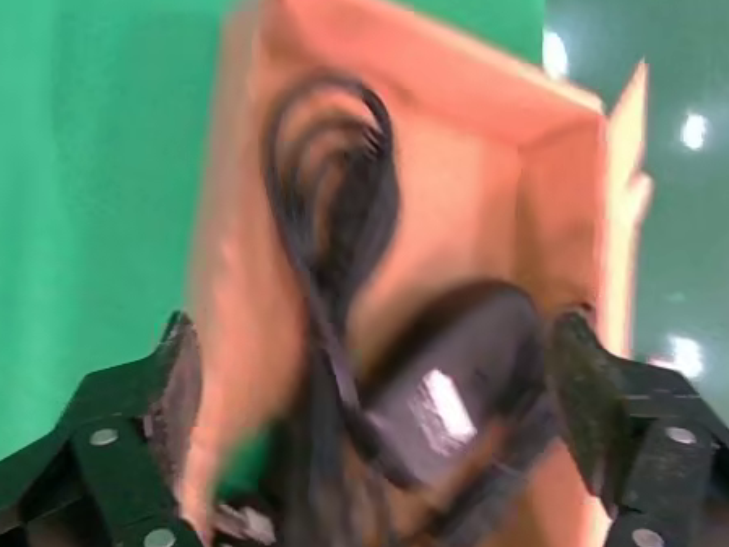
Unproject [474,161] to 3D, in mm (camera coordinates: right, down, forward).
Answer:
(56, -57, 373)

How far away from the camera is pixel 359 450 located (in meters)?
0.297

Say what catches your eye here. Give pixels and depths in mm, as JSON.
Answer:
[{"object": "mouse", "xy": [455, 379], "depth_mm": 316}]

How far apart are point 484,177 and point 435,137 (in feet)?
0.120

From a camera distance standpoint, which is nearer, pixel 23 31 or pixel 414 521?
pixel 23 31

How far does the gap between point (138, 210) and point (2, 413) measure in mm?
88

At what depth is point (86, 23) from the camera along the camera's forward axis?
10.42 inches

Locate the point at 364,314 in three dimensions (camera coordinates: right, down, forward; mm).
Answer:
(-1, 19, 324)

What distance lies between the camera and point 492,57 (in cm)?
32.3

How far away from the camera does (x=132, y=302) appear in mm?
263

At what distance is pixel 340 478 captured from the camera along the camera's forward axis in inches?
11.44

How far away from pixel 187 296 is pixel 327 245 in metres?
0.066

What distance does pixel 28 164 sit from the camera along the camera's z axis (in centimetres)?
24.7

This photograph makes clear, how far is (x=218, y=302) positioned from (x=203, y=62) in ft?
0.331

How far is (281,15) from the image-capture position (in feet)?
0.943

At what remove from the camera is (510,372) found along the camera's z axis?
336 mm

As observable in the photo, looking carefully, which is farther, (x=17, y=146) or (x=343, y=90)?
(x=343, y=90)
